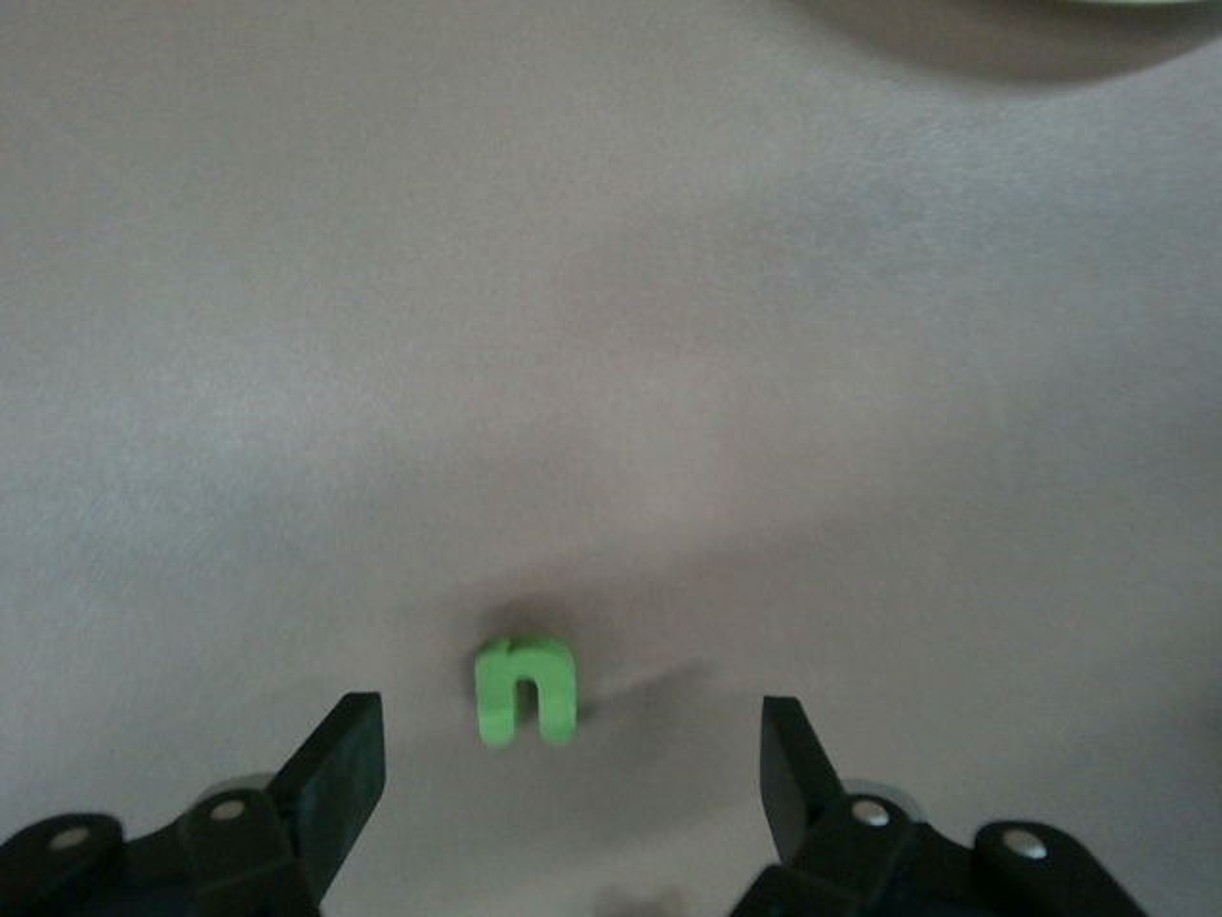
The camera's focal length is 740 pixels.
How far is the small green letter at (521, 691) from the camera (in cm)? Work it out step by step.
Real span ≈ 2.3 cm
Endpoints: (476, 693), (575, 690)
Apparent span = √((575 − 476)² + (693 − 690)²) = 99 px
Depth = focal length × real span / apparent span = 740 × 2.3 / 99 = 17.2 cm
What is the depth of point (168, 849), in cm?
10.6
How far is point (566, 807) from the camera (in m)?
0.185
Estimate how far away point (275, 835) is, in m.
0.101
